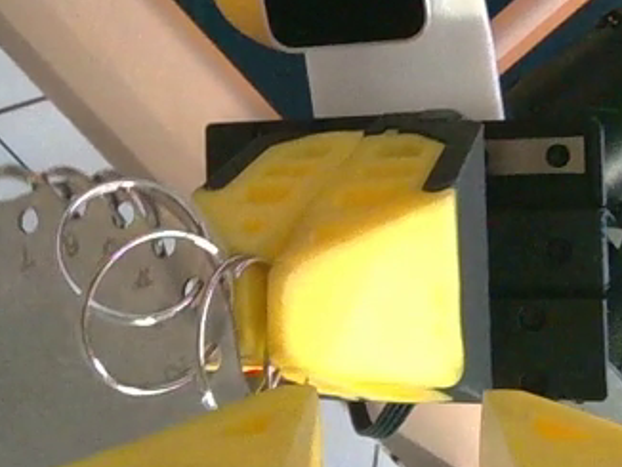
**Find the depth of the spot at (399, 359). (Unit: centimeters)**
That's 12.4 cm.

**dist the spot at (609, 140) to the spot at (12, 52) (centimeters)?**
Roughly 58.0 cm in a straight line.

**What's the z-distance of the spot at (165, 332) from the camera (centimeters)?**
Maybe 11.7 cm.

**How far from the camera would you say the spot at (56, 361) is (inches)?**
4.9 in from the camera.

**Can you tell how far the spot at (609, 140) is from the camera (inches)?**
The spot at (609, 140) sits about 9.2 in away.

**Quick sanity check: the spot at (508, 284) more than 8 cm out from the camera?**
yep

